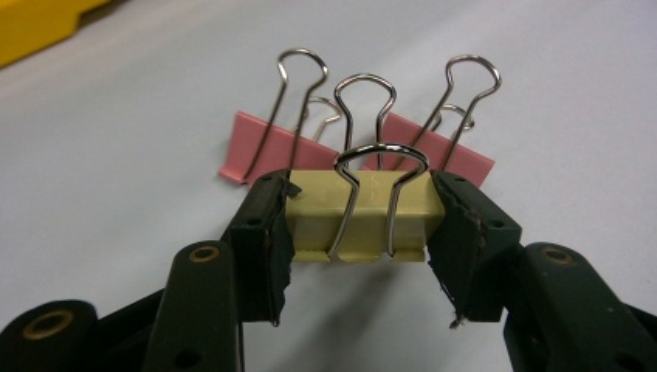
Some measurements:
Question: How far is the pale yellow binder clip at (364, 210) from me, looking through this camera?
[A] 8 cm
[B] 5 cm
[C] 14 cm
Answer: A

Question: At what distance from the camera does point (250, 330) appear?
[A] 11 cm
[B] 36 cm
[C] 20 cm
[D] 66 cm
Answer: A

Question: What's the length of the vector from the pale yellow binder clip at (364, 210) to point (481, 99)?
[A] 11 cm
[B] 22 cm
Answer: A

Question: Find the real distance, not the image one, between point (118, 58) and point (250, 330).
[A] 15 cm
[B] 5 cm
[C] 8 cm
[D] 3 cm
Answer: A

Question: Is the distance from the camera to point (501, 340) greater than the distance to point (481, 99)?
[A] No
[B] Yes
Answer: A

